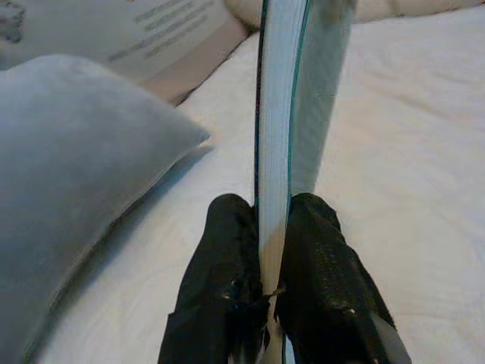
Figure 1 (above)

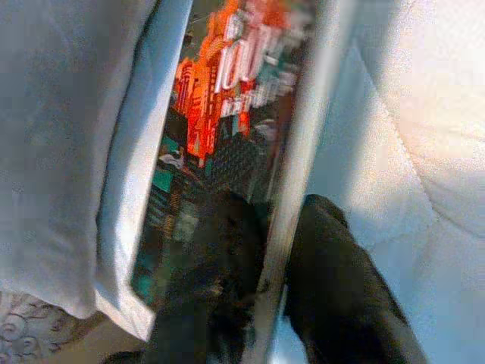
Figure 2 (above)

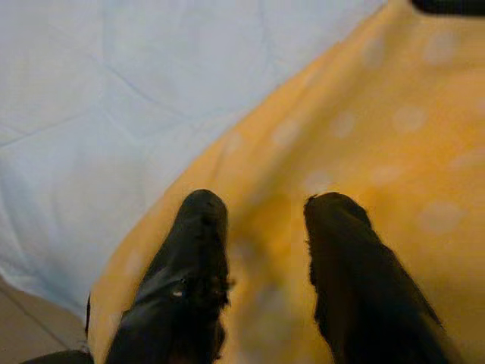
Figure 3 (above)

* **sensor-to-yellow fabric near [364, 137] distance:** 12.2 centimeters
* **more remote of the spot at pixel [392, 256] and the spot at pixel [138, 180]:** the spot at pixel [138, 180]
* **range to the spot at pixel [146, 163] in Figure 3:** 15.8 centimeters
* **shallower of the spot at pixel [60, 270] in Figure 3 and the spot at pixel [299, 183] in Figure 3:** the spot at pixel [299, 183] in Figure 3
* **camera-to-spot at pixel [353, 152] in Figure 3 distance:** 12.1 centimeters
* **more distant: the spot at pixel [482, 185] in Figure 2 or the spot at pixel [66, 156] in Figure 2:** the spot at pixel [66, 156] in Figure 2
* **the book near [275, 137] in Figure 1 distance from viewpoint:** 7.1 centimeters
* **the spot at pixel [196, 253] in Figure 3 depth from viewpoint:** 6.8 centimeters
